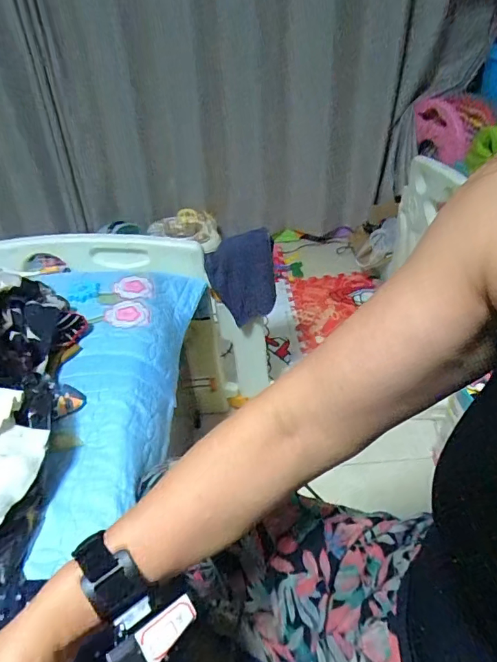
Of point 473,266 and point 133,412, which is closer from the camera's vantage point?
point 473,266

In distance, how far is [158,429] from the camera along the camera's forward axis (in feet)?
2.289

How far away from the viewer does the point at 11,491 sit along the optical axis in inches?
19.98

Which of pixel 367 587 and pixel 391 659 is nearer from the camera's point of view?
pixel 391 659

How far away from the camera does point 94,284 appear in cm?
91.8

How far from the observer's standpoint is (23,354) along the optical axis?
2.201 ft

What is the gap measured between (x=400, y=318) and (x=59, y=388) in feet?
1.817

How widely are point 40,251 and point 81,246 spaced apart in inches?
3.97

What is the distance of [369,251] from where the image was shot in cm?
170.4

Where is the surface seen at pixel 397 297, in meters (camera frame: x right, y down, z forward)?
(0.094, -0.021, 0.284)

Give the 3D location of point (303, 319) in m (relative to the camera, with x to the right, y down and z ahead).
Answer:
(0.204, -0.044, 1.661)

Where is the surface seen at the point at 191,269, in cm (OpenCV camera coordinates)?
(-13.1, -14.1, 102.8)

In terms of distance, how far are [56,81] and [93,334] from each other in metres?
0.828

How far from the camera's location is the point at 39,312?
0.742m

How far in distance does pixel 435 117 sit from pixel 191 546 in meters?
1.758

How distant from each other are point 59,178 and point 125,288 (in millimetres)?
1193

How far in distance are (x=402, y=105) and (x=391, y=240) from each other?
517mm

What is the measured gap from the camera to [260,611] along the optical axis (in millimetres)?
513

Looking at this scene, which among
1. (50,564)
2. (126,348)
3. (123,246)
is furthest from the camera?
(123,246)

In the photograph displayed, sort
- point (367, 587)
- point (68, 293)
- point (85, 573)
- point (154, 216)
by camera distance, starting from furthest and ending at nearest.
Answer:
point (154, 216) > point (68, 293) > point (367, 587) > point (85, 573)

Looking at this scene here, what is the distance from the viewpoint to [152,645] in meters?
0.314

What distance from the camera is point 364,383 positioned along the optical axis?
0.986ft

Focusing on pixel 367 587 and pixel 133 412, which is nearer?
pixel 367 587
